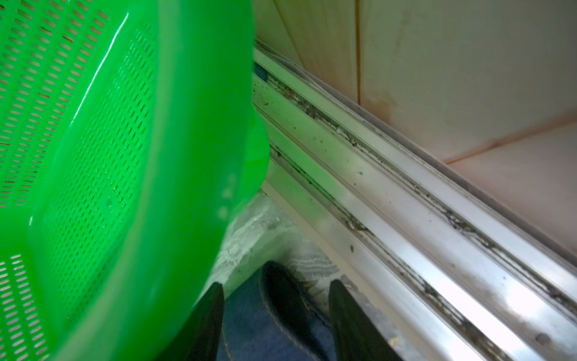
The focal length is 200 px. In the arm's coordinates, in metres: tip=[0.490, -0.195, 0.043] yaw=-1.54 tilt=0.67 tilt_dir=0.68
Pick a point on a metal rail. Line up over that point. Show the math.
Metal rail: at (515, 306)
Going straight down, the gripper lands at: (298, 272)
Offset right in the picture: about 0.102 m
Offset up in the picture: about -0.006 m
Picture right, in the arm's axes = (cos(yaw), sin(yaw)) = (cos(-1.54), sin(-1.54)) = (0.031, -1.000)
Picture up, in the arm's axes = (-sin(yaw), cos(yaw)) = (1.000, 0.031)
Move = offset right * picture right + offset up * picture up = 0.102 * (0.031, -1.000) + (-0.006) * (1.000, 0.031) = (-0.003, -0.102) m
New position = tip + move = (0.490, -0.195) + (-0.003, -0.102) = (0.487, -0.297) m
Length of the move = sqrt((-0.003)^2 + (-0.102)^2) = 0.102 m
Lined up already (within 0.02 m)? 0.102 >= 0.02, so no
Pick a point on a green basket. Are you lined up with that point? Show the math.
Green basket: at (124, 155)
Going straight down, the gripper lands at: (298, 272)
Offset right in the picture: about -0.164 m
Offset up in the picture: about 0.072 m
Picture right, in the arm's axes = (cos(yaw), sin(yaw)) = (cos(-1.54), sin(-1.54)) = (0.031, -1.000)
Picture up, in the arm's axes = (-sin(yaw), cos(yaw)) = (1.000, 0.031)
Move = offset right * picture right + offset up * picture up = -0.164 * (0.031, -1.000) + 0.072 * (1.000, 0.031) = (0.067, 0.166) m
New position = tip + move = (0.490, -0.195) + (0.067, 0.166) = (0.557, -0.029) m
Length of the move = sqrt(0.067^2 + 0.166^2) = 0.179 m
Lined up (within 0.02 m)? 0.179 >= 0.02, so no
